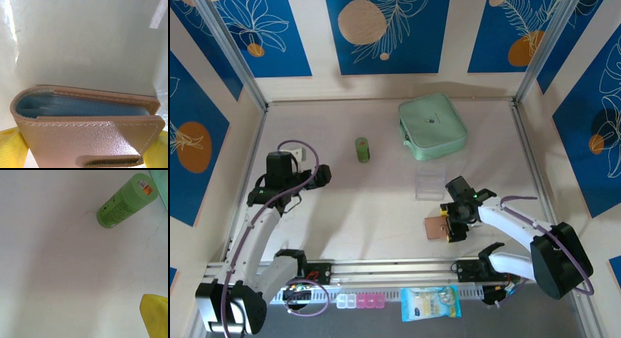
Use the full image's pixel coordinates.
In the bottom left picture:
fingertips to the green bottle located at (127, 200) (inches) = 7.8
